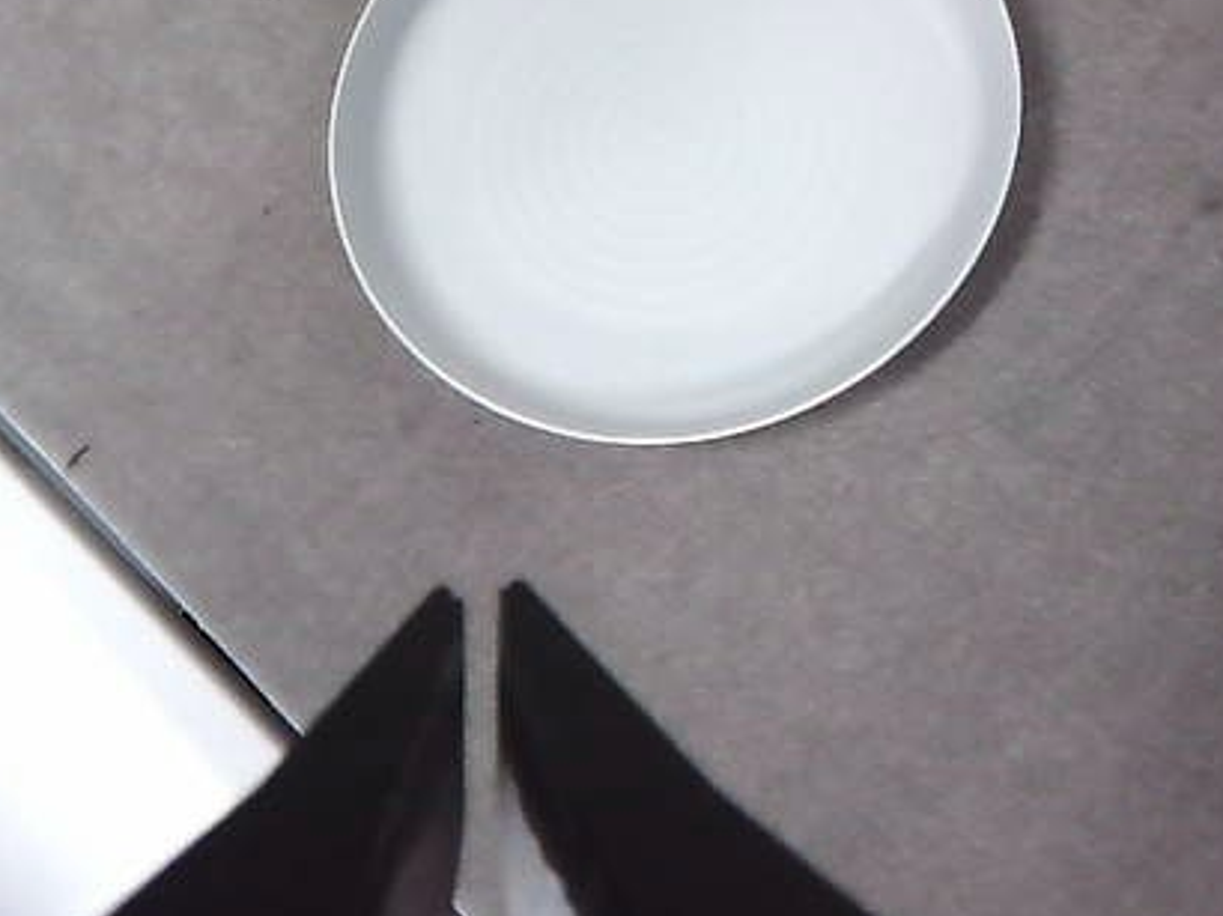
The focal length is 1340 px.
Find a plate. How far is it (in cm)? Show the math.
Location: (678, 99)
Opposite edges: (332, 126), (1018, 126)
Apparent size = 1018 − 332 = 686 px
True size ≈ 18.5 cm
Distance from the camera = focal length × true size / apparent size = 1340 × 18.5 / 686 = 36.1 cm
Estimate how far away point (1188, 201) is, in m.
0.336
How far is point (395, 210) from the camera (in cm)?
38.8
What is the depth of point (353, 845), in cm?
7.9
